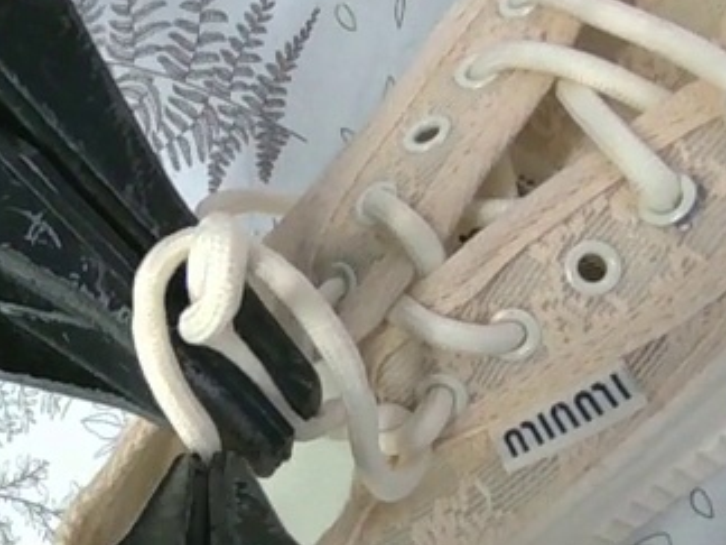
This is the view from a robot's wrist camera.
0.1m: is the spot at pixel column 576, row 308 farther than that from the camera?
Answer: Yep
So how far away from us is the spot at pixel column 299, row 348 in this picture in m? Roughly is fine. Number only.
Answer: 0.16
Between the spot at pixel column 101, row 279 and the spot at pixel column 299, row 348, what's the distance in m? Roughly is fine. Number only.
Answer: 0.04
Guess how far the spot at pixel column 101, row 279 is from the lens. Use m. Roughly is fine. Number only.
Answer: 0.14
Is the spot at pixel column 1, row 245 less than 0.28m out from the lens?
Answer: Yep
